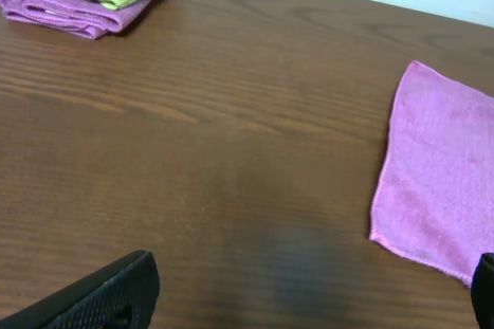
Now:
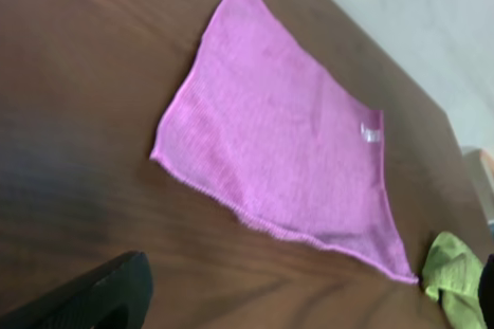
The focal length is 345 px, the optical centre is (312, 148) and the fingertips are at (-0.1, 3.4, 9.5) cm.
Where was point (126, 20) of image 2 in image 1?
[330, 134]
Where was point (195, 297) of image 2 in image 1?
out of view
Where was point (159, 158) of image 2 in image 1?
[378, 239]
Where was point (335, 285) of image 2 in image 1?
out of view
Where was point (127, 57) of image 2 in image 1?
[337, 162]
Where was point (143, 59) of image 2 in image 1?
[348, 159]
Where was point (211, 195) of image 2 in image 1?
[433, 267]
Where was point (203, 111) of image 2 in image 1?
[406, 187]
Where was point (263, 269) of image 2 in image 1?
out of view
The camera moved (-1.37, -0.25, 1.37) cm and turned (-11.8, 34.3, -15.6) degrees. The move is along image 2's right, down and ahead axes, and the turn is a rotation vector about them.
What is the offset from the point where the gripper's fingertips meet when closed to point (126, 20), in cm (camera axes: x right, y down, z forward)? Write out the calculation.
Match in image 1: (330, 134)
Lens distortion: small, but the parallax is too slight for a reliable depth
Depth ~ 26.6 cm
Right of the camera ~ -14.6 cm
Down from the camera ~ -10.0 cm
From the fingertips = (right, down, depth) - fingertips = (-14.6, -10.0, 26.6) - (-0.1, 3.4, 9.5) = (-14.5, -13.4, 17.1) cm
Between the fingers? no
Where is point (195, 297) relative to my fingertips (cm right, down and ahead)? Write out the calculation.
Match in image 1: out of view, so can't triangulate
Depth ~ 21.8 cm
Right of the camera = (x - centre x) * depth / focal length = (195 - 312) * 21.8 / 345 = -7.4 cm
Down from the camera = (y - centre y) * depth / focal length = (297 - 148) * 21.8 / 345 = 9.4 cm
From the fingertips = (right, down, depth) - fingertips = (-7.4, 9.4, 21.8) - (-0.1, 3.4, 9.5) = (-7.3, 6.0, 12.3) cm
Between the fingers? no
